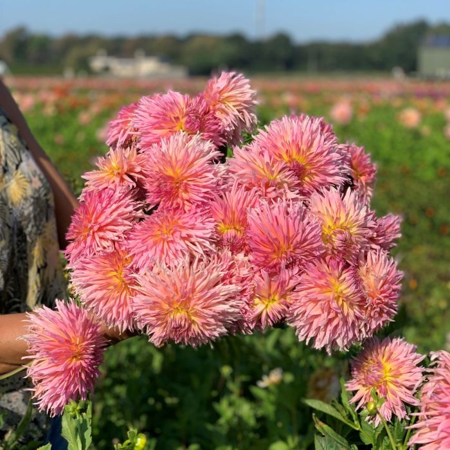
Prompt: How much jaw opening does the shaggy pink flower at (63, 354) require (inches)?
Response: 4.3 in

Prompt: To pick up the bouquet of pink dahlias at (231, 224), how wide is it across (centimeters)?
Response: 47.5 cm

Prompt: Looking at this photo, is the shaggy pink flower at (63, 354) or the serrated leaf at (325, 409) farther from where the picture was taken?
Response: The serrated leaf

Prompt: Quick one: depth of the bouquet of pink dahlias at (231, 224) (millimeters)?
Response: 1611 mm

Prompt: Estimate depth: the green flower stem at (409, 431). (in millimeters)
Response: 1693 mm

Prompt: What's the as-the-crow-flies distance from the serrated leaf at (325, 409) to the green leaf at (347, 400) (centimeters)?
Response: 5.6 cm

